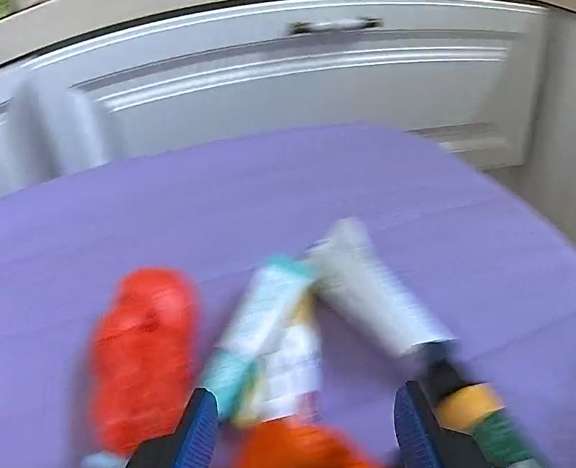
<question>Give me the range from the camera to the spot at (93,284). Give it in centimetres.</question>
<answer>The distance between the camera and the spot at (93,284) comes out to 25.8 centimeters.</answer>
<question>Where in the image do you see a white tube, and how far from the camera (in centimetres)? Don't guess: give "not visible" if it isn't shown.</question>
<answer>(378,295), 19.1 centimeters</answer>
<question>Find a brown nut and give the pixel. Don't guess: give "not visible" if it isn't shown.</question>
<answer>not visible</answer>
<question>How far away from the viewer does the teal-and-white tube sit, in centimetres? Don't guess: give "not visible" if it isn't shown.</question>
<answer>The teal-and-white tube is at a depth of 19.2 centimeters.</answer>
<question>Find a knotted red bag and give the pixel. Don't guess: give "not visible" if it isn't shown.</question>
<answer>(148,351)</answer>
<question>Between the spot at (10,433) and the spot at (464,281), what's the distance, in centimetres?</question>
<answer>A string stretched from the spot at (10,433) to the spot at (464,281) would measure 25.5 centimeters.</answer>
